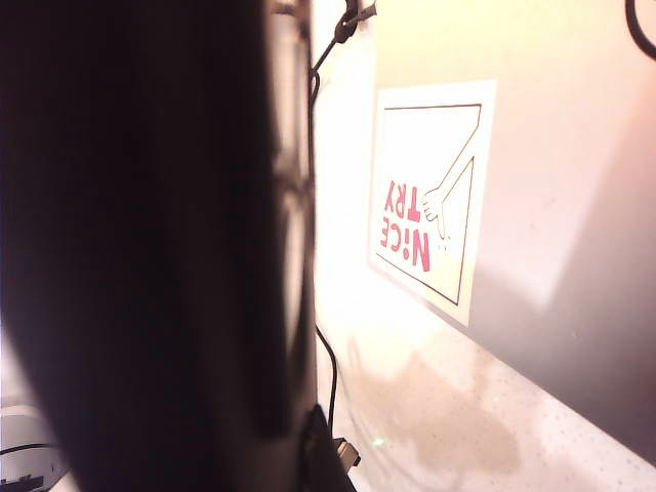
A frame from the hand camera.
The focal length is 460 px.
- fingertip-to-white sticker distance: 12.7 cm
